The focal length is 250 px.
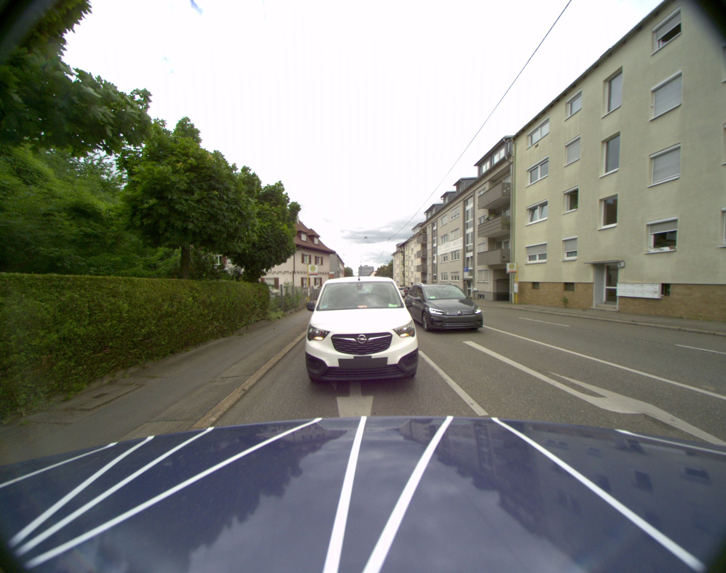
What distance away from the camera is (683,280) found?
1010 cm

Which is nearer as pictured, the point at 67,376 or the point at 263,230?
the point at 67,376

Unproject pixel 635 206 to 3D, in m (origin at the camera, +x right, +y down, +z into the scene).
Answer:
(12.56, -3.82, 11.79)

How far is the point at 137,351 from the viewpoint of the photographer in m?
4.33

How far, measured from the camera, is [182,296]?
5420 mm

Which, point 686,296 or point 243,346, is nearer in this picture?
point 243,346

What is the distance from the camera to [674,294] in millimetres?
10421

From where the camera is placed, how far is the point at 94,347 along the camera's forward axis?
3.56 m

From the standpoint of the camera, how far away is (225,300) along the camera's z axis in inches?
280

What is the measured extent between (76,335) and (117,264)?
21.9 feet

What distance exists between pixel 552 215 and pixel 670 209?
21.1 ft

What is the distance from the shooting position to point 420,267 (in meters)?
47.9

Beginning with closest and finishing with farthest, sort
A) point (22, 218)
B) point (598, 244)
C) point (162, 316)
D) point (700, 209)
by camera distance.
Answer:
1. point (162, 316)
2. point (22, 218)
3. point (700, 209)
4. point (598, 244)

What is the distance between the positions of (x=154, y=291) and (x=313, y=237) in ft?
99.7

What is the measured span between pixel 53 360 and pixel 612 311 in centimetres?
1896

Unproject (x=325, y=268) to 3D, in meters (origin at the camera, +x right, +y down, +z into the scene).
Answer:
(-5.58, -2.96, 36.23)

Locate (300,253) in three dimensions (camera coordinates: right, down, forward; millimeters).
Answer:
(-7577, -4228, 30120)

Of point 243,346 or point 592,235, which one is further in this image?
point 592,235

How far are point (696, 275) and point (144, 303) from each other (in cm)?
1732

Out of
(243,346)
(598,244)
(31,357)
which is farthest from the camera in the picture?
(598,244)

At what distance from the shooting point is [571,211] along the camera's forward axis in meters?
15.7

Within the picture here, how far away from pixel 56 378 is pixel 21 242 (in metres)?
6.47

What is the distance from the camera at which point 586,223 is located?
47.0 feet
